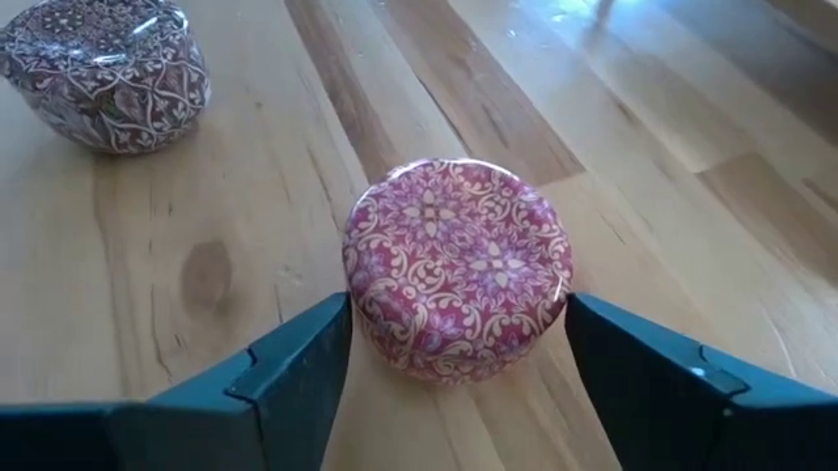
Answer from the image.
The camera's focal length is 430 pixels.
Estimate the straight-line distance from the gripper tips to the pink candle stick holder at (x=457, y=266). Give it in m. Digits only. 0.01
